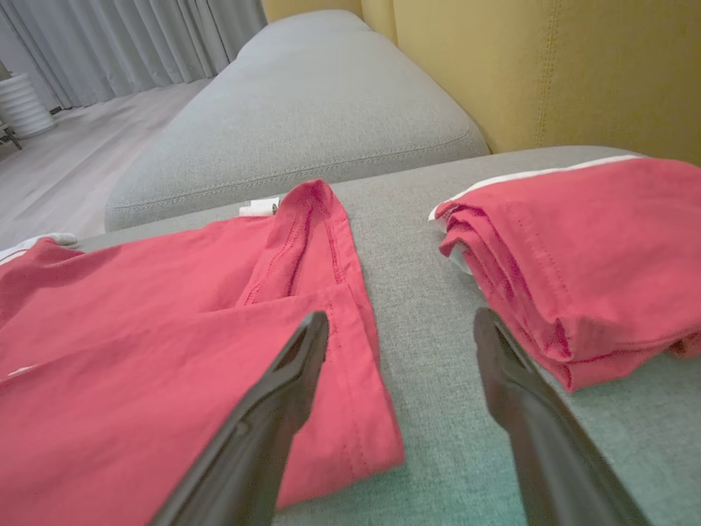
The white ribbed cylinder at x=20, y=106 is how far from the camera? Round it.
Roughly 262 cm.
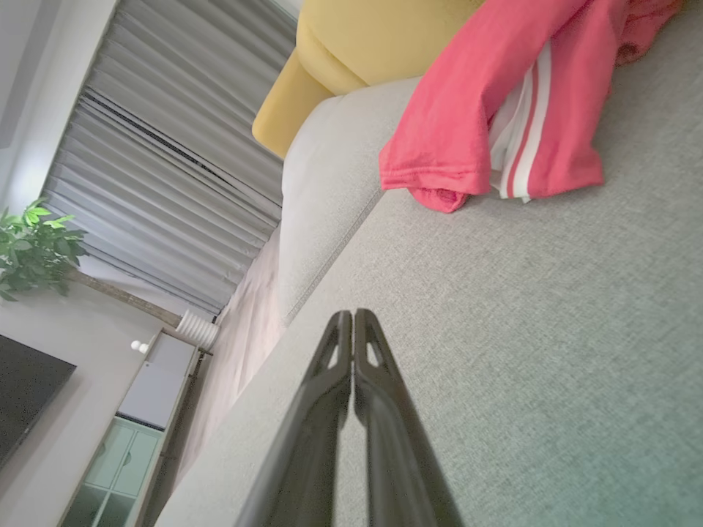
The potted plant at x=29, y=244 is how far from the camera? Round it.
Roughly 267 cm.
